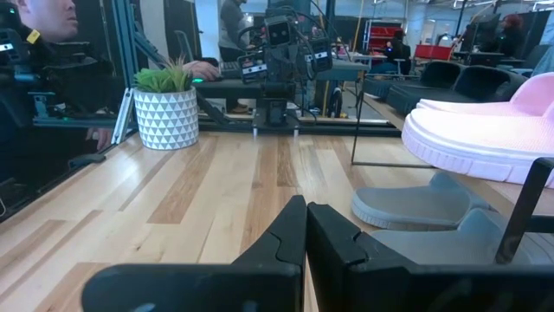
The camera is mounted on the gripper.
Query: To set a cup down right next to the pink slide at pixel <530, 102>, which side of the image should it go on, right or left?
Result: right
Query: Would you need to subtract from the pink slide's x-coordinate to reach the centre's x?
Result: yes
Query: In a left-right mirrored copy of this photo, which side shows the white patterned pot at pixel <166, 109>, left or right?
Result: right
